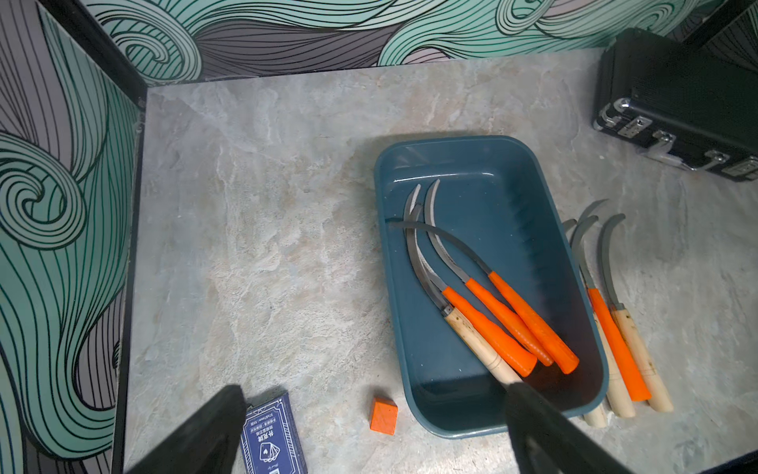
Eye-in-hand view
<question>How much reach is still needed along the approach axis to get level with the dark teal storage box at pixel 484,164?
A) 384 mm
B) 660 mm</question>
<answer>A) 384 mm</answer>
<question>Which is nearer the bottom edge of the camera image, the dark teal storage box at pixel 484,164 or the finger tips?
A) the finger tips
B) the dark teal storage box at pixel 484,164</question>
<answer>A) the finger tips</answer>
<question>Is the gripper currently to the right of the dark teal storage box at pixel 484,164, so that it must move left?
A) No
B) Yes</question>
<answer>A) No</answer>
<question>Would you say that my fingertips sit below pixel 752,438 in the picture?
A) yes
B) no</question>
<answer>B) no</answer>
